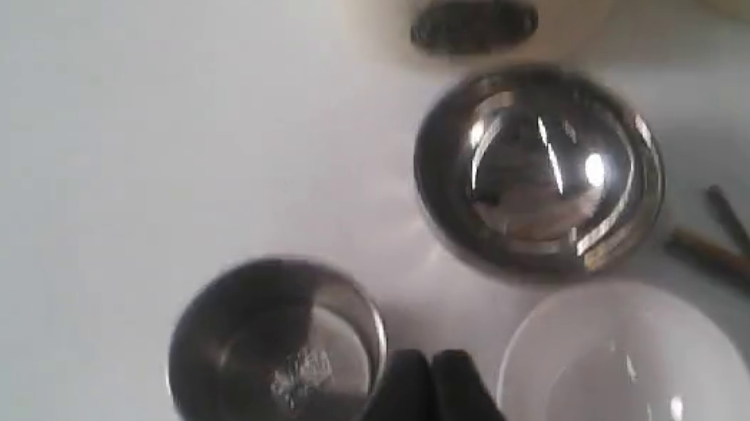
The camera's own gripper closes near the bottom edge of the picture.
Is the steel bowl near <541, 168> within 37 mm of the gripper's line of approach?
no
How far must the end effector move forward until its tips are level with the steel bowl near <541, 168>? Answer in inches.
9.5 in
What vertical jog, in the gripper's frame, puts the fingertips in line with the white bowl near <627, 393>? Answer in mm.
139 mm down
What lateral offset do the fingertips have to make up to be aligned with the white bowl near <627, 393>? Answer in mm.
104 mm to the right
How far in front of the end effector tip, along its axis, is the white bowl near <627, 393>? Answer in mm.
203 mm
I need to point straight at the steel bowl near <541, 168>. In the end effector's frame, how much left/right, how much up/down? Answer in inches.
2.4 in to the right, 1.2 in down
